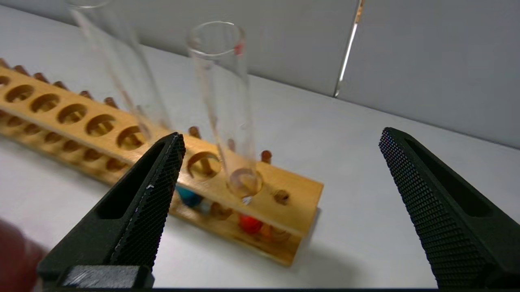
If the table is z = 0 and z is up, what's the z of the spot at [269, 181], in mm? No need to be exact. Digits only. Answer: 88
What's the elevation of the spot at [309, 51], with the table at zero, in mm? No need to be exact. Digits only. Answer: 57
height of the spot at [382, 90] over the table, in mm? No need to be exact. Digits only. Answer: 32
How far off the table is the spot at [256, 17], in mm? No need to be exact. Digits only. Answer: 84
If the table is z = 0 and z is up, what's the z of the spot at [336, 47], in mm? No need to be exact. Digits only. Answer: 69
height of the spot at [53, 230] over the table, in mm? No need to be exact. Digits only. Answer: 0
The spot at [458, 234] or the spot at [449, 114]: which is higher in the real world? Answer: spot at [458, 234]
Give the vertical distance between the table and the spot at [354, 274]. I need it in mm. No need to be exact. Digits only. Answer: 0
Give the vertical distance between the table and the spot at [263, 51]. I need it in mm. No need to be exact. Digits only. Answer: 41
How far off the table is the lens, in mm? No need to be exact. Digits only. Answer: 230
